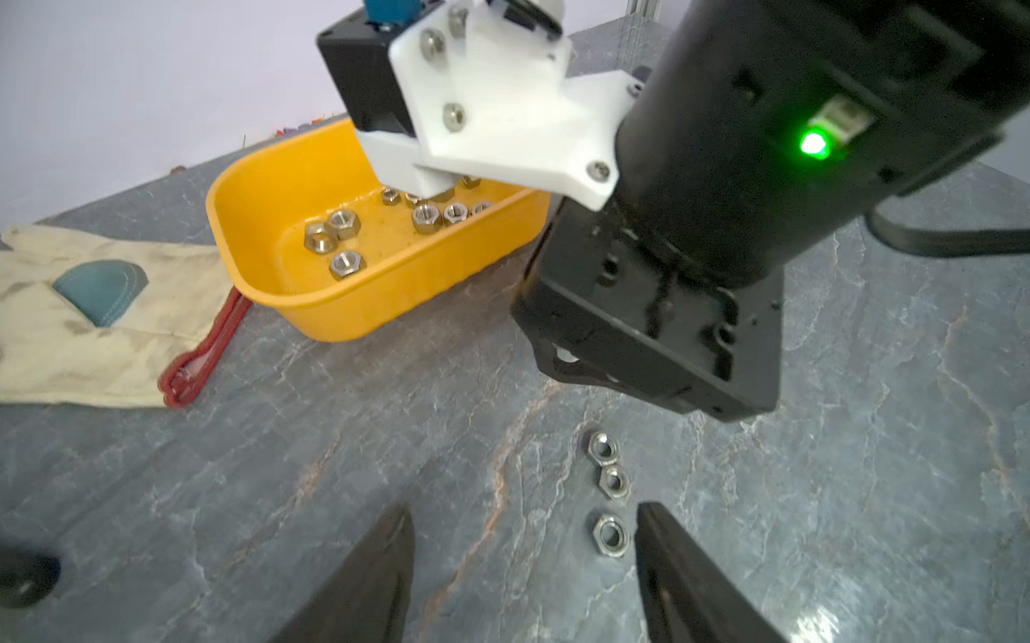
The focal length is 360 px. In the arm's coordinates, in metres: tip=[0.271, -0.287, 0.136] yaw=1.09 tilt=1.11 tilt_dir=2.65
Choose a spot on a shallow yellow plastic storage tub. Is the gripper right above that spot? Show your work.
Shallow yellow plastic storage tub: pixel (306, 177)
Where the gripper would land: (517, 563)
Error right in the image ≈ -0.180 m
Error up in the image ≈ 0.259 m
Image right, in the arm's axes = (cos(yaw), sin(yaw)) = (cos(1.09), sin(1.09)) = (0.462, 0.887)
Image up, in the arm's axes = (-sin(yaw), cos(yaw)) = (-0.887, 0.462)
Move = error right × image right + error up × image up = -0.180 × (0.462, 0.887) + 0.259 × (-0.887, 0.462) = (-0.313, -0.040) m
New position = tip + move = (0.271, -0.287) + (-0.313, -0.040) = (-0.042, -0.327) m
Distance to move = √((-0.313)² + (-0.040)²) = 0.316 m
Lined up (within 0.02 m)? 0.316 ≥ 0.02, so no
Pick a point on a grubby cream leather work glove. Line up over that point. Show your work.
Grubby cream leather work glove: pixel (119, 315)
Where the gripper would land: (517, 563)
Error right in the image ≈ -0.295 m
Error up in the image ≈ 0.146 m
Image right, in the arm's axes = (cos(yaw), sin(yaw)) = (cos(1.09), sin(1.09)) = (0.462, 0.887)
Image up, in the arm's axes = (-sin(yaw), cos(yaw)) = (-0.887, 0.462)
Move = error right × image right + error up × image up = -0.295 × (0.462, 0.887) + 0.146 × (-0.887, 0.462) = (-0.266, -0.194) m
New position = tip + move = (0.271, -0.287) + (-0.266, -0.194) = (0.005, -0.481) m
Distance to move = √((-0.266)² + (-0.194)²) = 0.329 m
Lined up already (within 0.02 m)? 0.329 ≥ 0.02, so no
